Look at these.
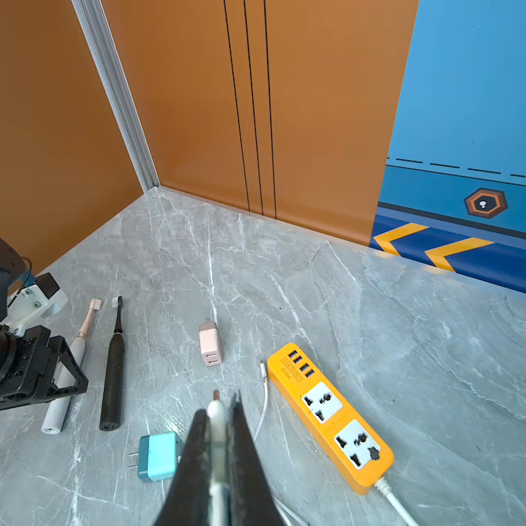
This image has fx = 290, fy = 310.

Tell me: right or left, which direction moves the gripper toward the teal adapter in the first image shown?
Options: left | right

left

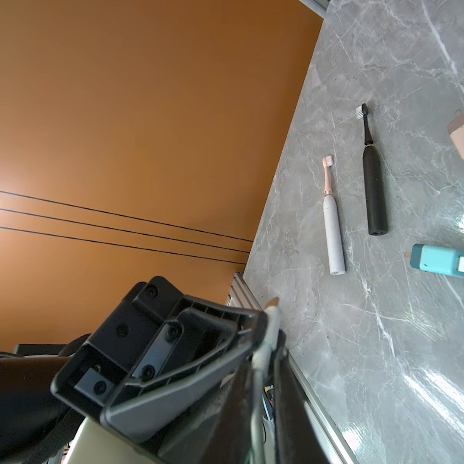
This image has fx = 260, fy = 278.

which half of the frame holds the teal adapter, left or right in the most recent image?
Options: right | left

right

